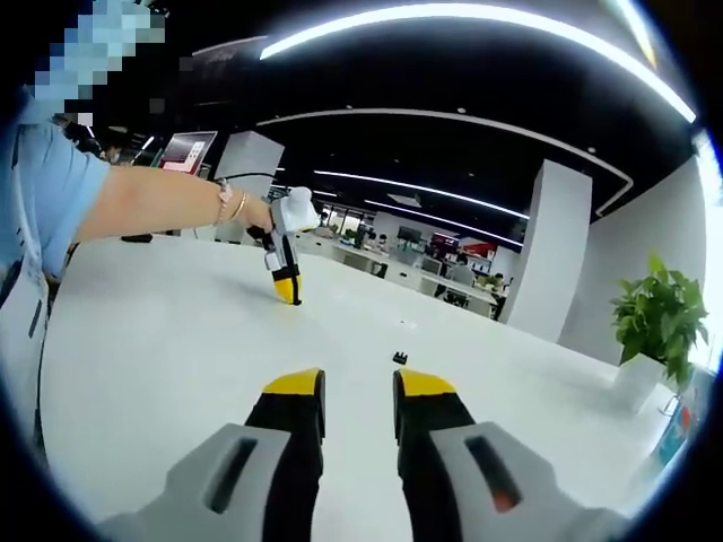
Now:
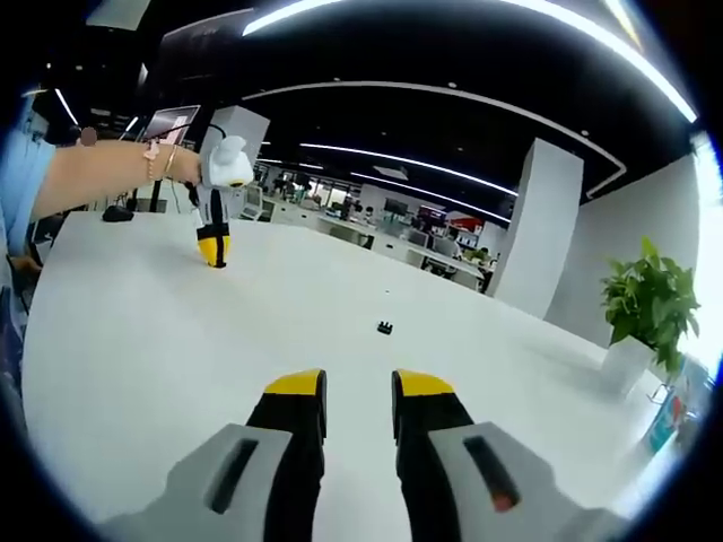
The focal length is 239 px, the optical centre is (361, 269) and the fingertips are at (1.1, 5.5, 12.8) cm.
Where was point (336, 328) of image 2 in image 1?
[351, 356]
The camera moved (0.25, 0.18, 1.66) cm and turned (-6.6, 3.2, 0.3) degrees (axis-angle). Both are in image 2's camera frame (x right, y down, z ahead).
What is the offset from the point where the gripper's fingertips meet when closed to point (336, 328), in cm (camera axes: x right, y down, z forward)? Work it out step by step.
In image 1: (351, 356)
Lens distortion: small
Without the rotation = (351, 356) rotated by (6.6, -3.2, -0.3) degrees = (339, 326)
Shift in x = 339 − 336 = 3 px, too small to triangulate
Estimated depth ≈ 29.7 cm
Right of the camera ≈ -3.2 cm
Down from the camera ≈ 7.5 cm
From the fingertips = (right, down, depth) − fingertips = (-3.2, 7.5, 29.7) − (1.1, 5.5, 12.8) = (-4.3, 2.0, 16.9) cm
Between the fingers? no
